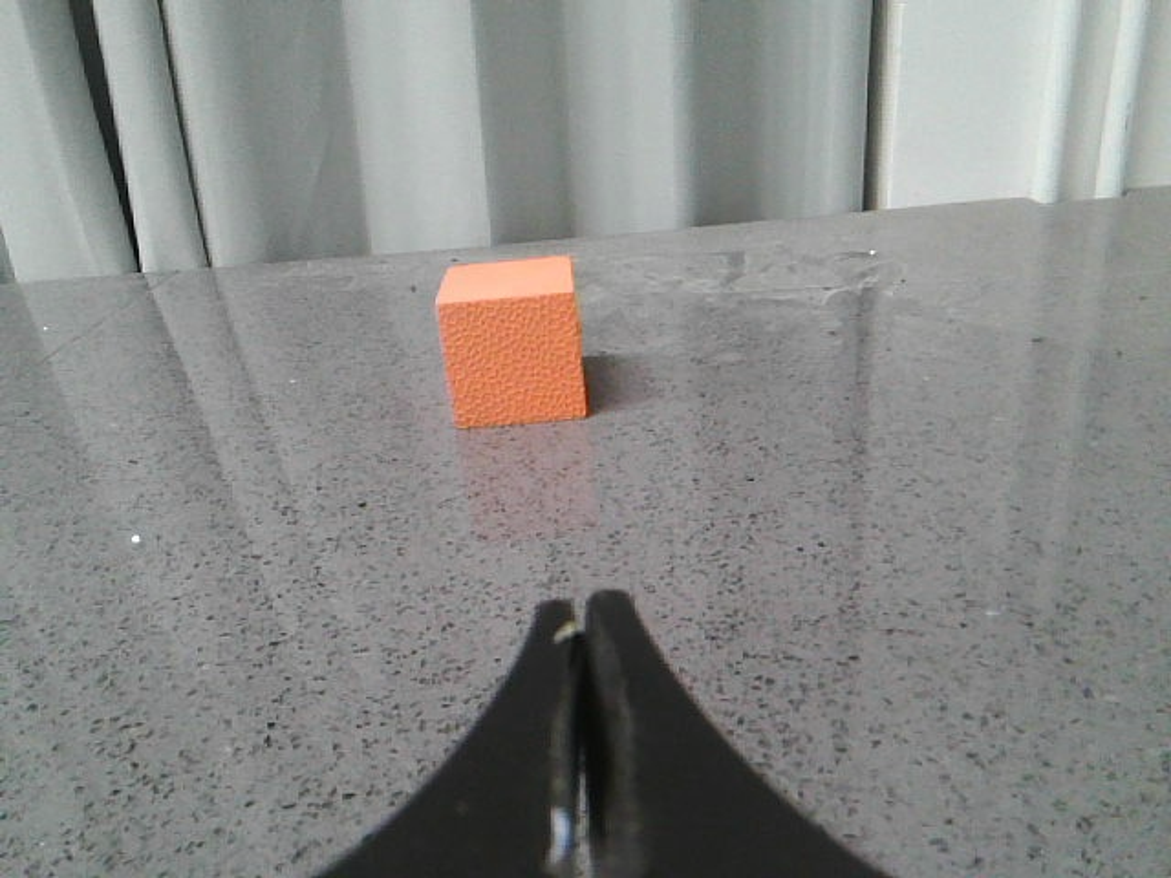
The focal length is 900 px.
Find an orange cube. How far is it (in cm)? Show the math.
Pixel: (513, 342)
Endpoints: (441, 349), (580, 335)
Span in pixels = √((580 - 441)² + (349 - 335)²) = 140 px
Actual span ≈ 6.0 cm
Depth = focal length · actual span / span in pixels = 900 · 6.0 / 140 = 38.6 cm
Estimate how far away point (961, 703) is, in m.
0.23
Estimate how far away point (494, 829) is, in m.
0.07
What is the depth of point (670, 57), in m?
0.67
